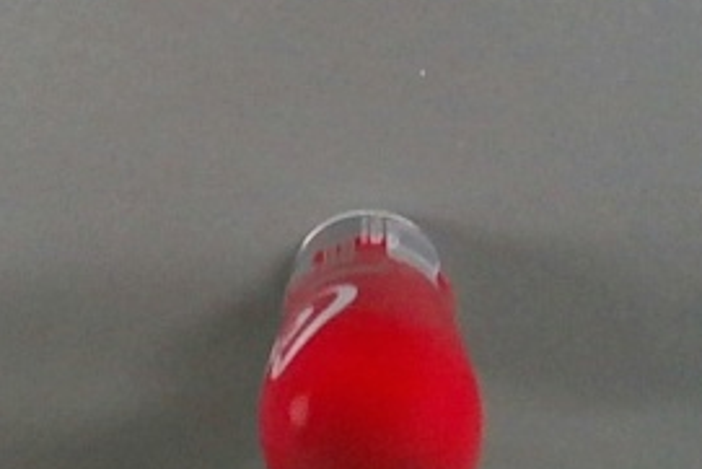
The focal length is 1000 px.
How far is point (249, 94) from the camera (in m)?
0.318
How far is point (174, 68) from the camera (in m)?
0.319
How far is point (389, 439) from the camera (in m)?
0.188
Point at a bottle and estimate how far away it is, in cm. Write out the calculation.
Pixel: (366, 441)
Edges: (262, 457), (477, 457)
Apparent span = 477 − 262 = 215 px
Actual span ≈ 4.4 cm
Depth = focal length × actual span / apparent span = 1000 × 4.4 / 215 = 20.5 cm
